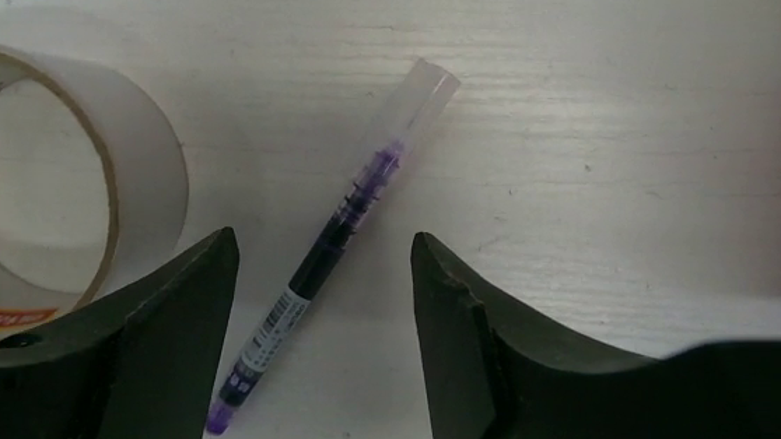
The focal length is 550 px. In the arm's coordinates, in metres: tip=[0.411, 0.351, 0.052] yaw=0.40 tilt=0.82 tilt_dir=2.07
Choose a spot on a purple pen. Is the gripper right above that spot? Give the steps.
Purple pen: at (333, 248)
Spot straight below the gripper: (333, 233)
Error right in the picture: about 0.000 m
Error up in the picture: about -0.004 m
Picture right, in the arm's axes = (cos(yaw), sin(yaw)) = (cos(0.40), sin(0.40)) = (0.921, 0.389)
Picture up, in the arm's axes = (-sin(yaw), cos(yaw)) = (-0.389, 0.921)
Move = error right * picture right + error up * picture up = 0.000 * (0.921, 0.389) + (-0.004) * (-0.389, 0.921) = (0.002, -0.004) m
New position = tip + move = (0.411, 0.351) + (0.002, -0.004) = (0.413, 0.347) m
Length of the move = sqrt(0.002^2 + (-0.004)^2) = 0.004 m
Lined up (within 0.02 m)? 0.004 < 0.02, so yes
